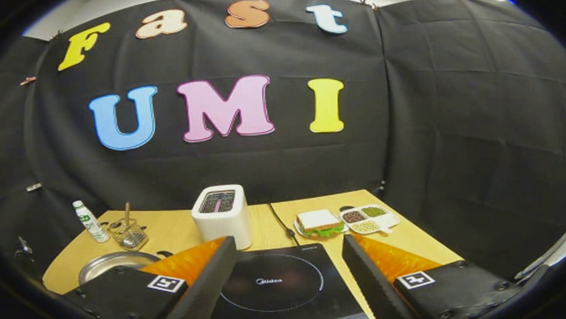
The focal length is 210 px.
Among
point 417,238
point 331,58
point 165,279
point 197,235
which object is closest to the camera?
point 165,279

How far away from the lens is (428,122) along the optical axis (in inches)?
26.63

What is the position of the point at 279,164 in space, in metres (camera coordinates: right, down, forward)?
(-0.013, 0.022, 0.802)

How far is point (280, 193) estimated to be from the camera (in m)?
0.838

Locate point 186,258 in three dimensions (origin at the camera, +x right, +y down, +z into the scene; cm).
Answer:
(-5.9, 6.7, 9.8)

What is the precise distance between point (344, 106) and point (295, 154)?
0.305 m

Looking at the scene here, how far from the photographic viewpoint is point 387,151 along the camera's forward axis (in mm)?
905

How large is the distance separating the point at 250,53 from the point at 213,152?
451mm

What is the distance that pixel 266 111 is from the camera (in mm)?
734

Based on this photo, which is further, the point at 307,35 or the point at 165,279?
the point at 307,35

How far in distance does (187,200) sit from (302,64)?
2.525ft

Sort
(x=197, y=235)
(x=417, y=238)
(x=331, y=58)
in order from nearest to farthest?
(x=417, y=238)
(x=197, y=235)
(x=331, y=58)

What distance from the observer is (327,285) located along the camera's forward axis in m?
0.291

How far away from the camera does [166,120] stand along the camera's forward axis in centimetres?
66.0

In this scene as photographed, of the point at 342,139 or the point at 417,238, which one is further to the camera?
the point at 342,139

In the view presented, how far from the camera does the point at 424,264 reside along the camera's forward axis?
74 mm

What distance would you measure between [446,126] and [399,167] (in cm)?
33.9

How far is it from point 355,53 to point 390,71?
202 millimetres

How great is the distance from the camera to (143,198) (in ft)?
2.334

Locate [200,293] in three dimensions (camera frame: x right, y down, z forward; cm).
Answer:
(-3.9, 6.9, 6.7)

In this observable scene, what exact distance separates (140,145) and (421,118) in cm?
117.8

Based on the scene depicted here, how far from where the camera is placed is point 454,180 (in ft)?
1.932

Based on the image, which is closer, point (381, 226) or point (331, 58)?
point (381, 226)
